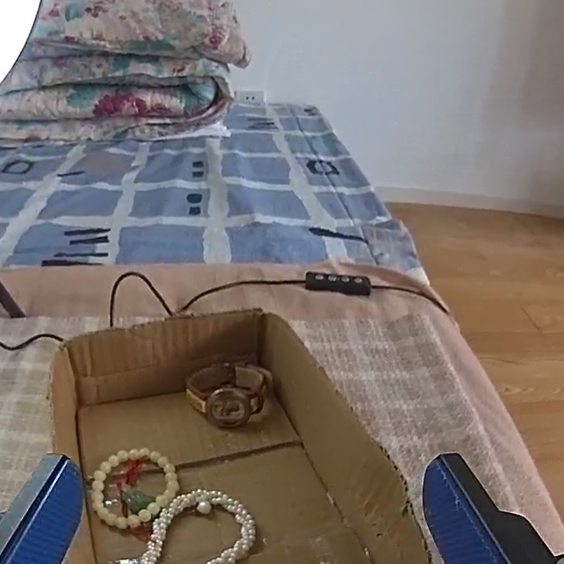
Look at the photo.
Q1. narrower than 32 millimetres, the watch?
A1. No.

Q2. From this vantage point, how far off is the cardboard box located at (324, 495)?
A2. Around 336 millimetres.

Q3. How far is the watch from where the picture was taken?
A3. Around 374 millimetres.

